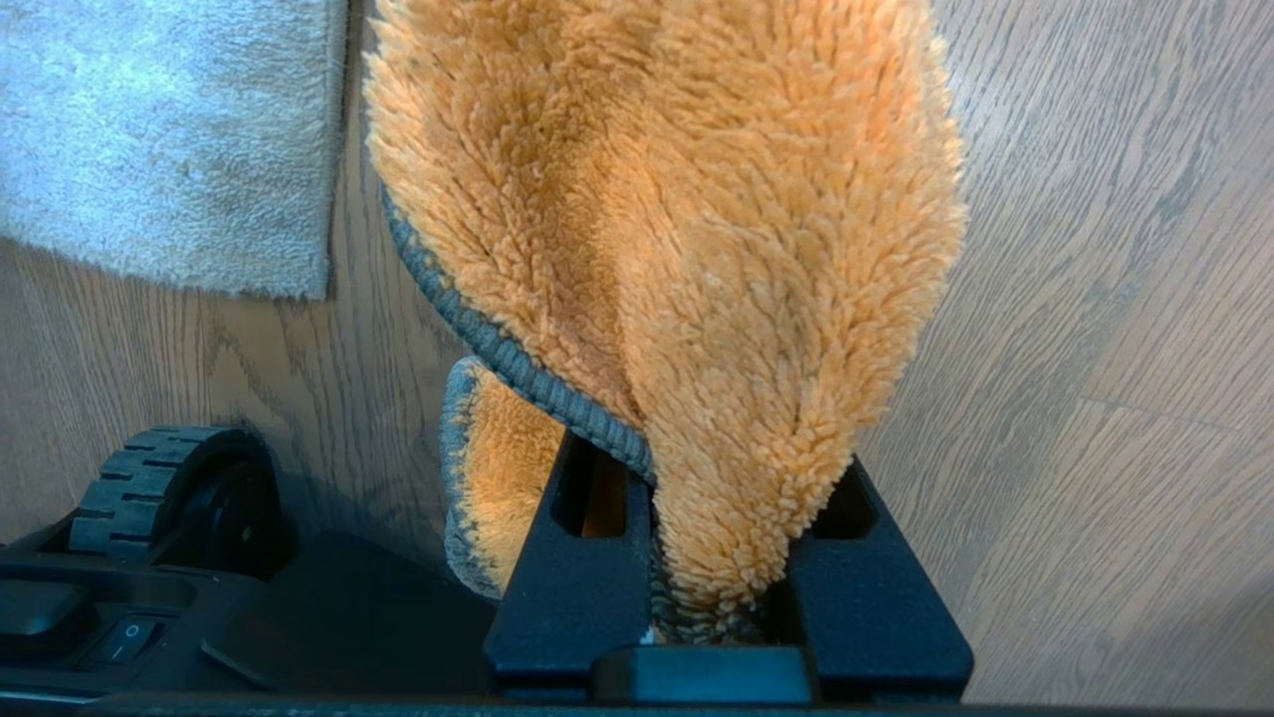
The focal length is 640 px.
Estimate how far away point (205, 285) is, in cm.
41.0
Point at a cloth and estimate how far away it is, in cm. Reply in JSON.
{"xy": [170, 98], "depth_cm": 37.5}
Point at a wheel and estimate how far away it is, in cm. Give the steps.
Location: (174, 456)
Endpoints: (135, 435), (178, 520)
Apparent size = sqrt((178 - 135)^2 + (520 - 435)^2) = 95 px
Physical size ≈ 6.3 cm
Depth = focal length * physical size / apparent size = 640 * 6.3 / 95 = 42.4 cm
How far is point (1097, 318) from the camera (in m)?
0.446
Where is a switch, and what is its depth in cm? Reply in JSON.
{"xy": [134, 630], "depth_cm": 35.0}
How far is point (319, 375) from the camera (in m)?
0.482
